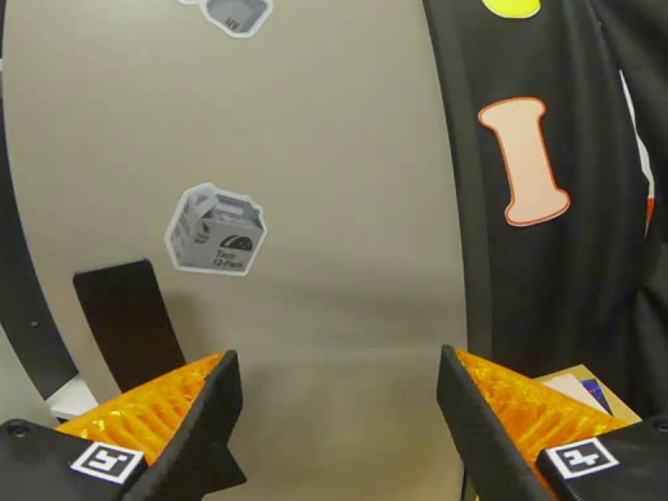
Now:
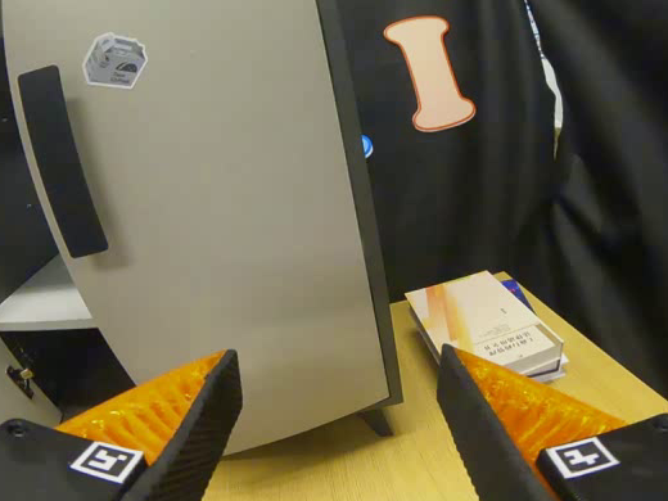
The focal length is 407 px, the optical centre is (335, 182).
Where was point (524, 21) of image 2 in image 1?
[621, 99]
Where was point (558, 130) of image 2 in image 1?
[649, 219]
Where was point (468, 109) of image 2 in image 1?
[562, 201]
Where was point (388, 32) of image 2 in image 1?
[483, 116]
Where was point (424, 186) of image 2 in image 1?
[512, 280]
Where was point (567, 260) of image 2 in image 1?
[645, 352]
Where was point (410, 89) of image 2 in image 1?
[503, 179]
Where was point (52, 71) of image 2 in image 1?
moved
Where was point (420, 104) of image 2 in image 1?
[514, 196]
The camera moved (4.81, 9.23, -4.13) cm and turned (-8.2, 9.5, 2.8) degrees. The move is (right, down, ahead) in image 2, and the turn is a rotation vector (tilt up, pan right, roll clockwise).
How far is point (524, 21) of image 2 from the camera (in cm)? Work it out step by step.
Same point in image 1: (621, 99)
Lens distortion: too large to triangulate
Depth ~ 90.2 cm
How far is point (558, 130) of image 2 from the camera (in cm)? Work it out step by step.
Same point in image 1: (649, 219)
Lens distortion: too large to triangulate
Depth ~ 95.6 cm
